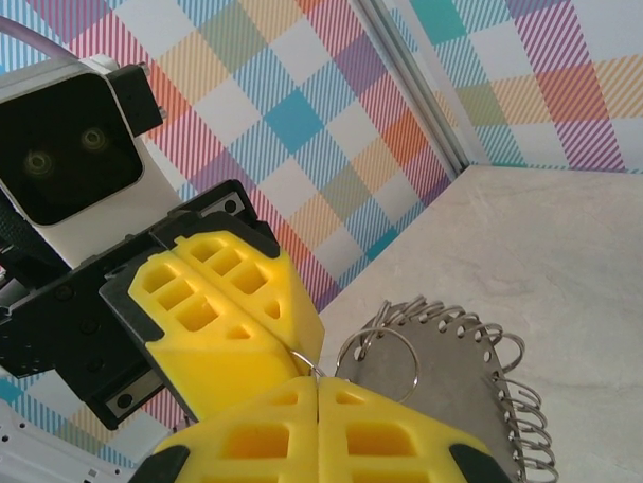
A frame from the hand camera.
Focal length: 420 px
The surface at (x=466, y=288) is it farther from camera than the surface at (x=270, y=323)?
yes
How far is the surface at (x=593, y=159) from me, looking through this camera? Tell me briefly.
Estimated at 65.7 cm.
Which one is deeper in the image, the surface at (x=185, y=305) or the surface at (x=490, y=300)? Tell me briefly.
The surface at (x=490, y=300) is the more distant one.
How much distance separates the camera from the surface at (x=458, y=20)? Tell me briefly.
66.7 cm from the camera.
How far is it from the surface at (x=185, y=305) over to the surface at (x=58, y=427)? Tell me briefly.
About 77.7 cm.
the camera and the surface at (x=58, y=427) less than 40 cm apart?
no
What's the length of the vector from the surface at (x=458, y=20) to the surface at (x=466, y=288)? Tell me briefly.
Around 42.6 cm.
